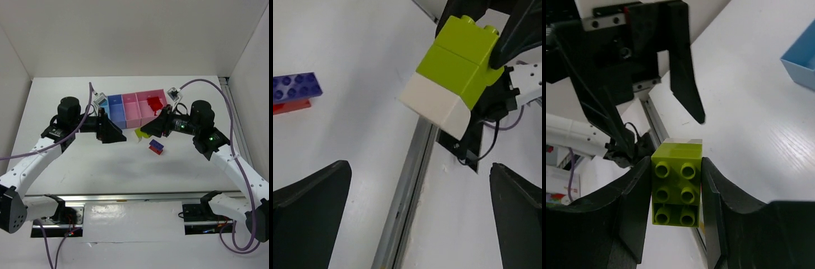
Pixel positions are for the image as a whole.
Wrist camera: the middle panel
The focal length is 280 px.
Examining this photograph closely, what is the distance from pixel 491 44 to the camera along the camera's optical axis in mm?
148

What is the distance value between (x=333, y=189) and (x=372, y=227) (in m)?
0.301

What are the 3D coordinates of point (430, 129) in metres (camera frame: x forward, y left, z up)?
(0.543, -0.045, 0.009)

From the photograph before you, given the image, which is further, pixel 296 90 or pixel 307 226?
pixel 296 90

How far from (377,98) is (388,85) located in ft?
0.142

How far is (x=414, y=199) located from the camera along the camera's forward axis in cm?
46.2

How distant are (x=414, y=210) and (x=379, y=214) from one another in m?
0.062

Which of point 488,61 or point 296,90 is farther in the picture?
point 296,90

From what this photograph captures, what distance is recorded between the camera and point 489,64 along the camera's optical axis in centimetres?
15.8

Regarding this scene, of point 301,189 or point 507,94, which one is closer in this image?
point 301,189

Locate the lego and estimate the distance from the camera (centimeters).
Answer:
(454, 71), 15.2 centimeters

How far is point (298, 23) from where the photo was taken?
45.0cm

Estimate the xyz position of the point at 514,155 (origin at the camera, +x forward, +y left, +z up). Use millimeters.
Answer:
(700, -277, -55)

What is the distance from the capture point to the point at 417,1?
68.9 cm

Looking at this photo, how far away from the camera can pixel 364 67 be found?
0.500 metres

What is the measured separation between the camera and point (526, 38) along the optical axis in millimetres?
172

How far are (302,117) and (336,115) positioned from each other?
5.1 cm

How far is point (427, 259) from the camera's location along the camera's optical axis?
43.5 centimetres
